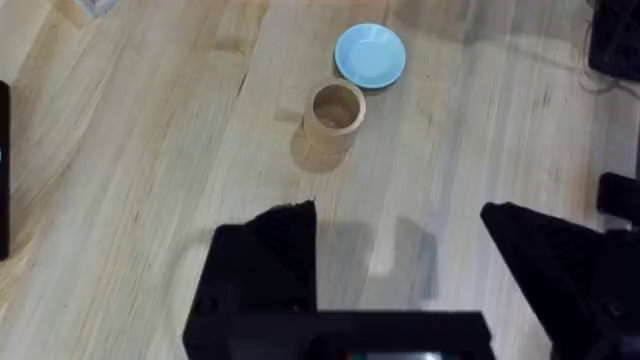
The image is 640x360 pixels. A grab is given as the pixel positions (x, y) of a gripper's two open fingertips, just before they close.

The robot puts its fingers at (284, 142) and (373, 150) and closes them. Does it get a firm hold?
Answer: No

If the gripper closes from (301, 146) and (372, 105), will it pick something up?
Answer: Yes

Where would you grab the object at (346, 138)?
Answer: [[295, 108], [369, 128]]

